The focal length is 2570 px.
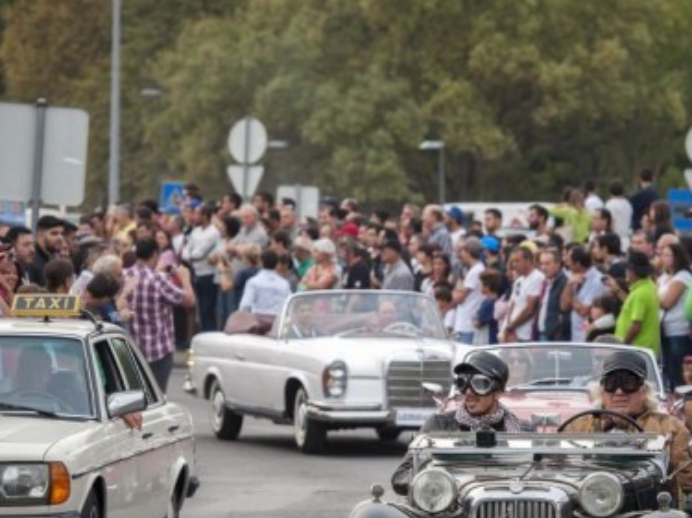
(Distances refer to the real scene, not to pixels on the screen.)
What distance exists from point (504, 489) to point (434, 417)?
157cm

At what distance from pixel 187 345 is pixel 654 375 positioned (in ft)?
77.0

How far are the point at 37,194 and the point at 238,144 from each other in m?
16.6

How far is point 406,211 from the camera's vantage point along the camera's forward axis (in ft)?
130

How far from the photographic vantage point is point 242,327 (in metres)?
25.7

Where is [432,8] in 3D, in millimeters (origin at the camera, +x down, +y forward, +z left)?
(-7666, 78460, -2649)

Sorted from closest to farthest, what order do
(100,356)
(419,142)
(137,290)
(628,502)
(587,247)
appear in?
(628,502), (100,356), (137,290), (587,247), (419,142)

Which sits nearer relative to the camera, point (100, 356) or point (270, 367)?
point (100, 356)

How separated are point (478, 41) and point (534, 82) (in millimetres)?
2313

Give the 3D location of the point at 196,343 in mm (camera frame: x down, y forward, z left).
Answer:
(927, 28126, 1631)

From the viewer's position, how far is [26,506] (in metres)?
14.0

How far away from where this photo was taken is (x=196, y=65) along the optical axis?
79.5 m

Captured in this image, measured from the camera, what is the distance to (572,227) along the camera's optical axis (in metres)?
35.9

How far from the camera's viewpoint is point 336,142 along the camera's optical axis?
261ft

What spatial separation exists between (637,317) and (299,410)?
11.3 ft

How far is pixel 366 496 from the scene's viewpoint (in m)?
21.3

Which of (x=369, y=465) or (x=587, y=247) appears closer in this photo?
(x=369, y=465)

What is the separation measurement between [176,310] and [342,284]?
6.10 metres

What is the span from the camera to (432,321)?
26075mm

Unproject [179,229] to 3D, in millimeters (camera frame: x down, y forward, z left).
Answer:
(-442, 38632, 2488)

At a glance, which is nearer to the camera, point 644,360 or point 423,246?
point 644,360

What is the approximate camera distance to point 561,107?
261 feet

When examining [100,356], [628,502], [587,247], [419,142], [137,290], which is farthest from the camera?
[419,142]
